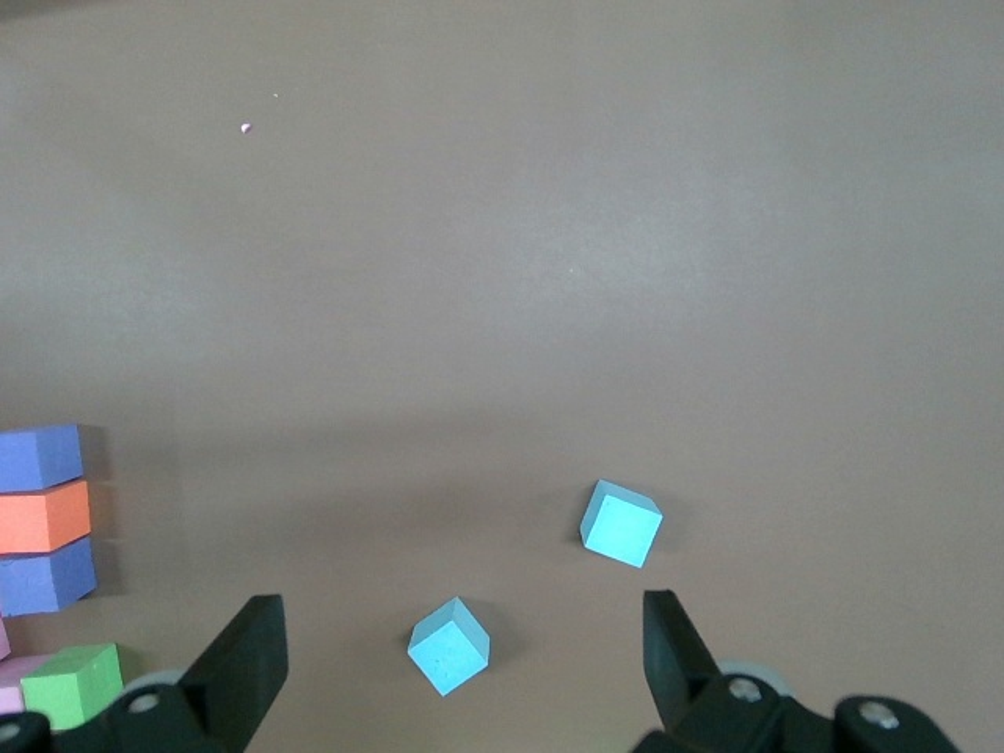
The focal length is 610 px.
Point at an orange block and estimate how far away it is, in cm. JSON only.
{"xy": [40, 521], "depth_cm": 60.5}
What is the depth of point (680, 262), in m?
0.628
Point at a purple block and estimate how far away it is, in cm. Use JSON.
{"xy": [57, 579], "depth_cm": 61.9}
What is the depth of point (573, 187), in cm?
62.4
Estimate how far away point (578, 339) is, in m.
0.638
